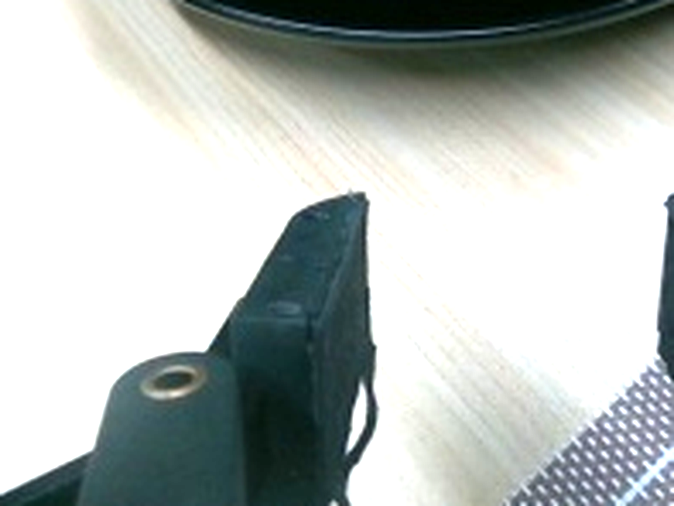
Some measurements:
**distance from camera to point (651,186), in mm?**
141

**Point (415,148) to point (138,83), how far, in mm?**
74

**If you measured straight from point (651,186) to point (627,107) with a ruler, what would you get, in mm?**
21

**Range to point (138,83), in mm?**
190

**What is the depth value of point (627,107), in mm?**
152

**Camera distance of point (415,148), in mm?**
160

